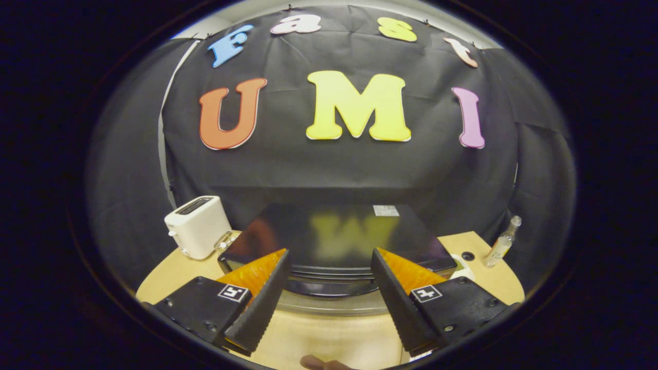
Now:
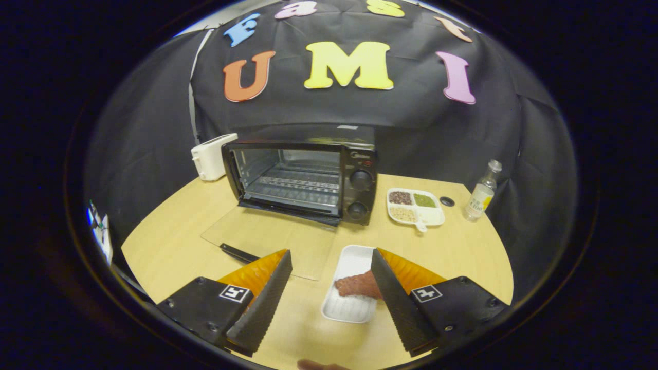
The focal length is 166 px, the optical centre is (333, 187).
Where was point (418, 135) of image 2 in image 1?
[434, 192]
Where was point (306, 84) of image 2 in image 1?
[309, 133]
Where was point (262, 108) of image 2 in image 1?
[251, 161]
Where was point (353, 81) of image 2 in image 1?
[368, 131]
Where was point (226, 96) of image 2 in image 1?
[203, 140]
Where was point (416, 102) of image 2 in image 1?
[434, 155]
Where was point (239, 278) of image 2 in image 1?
on the gripper
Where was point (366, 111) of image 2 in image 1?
[382, 171]
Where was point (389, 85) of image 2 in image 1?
[407, 136]
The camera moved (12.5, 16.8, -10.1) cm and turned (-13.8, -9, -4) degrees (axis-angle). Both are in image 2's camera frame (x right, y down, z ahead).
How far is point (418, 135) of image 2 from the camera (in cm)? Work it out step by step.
In image 1: (434, 192)
Lens distortion: too large to triangulate
Depth ~ 57.8 cm
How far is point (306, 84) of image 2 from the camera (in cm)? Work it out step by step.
In image 1: (309, 133)
Lens distortion: too large to triangulate
Depth ~ 55.6 cm
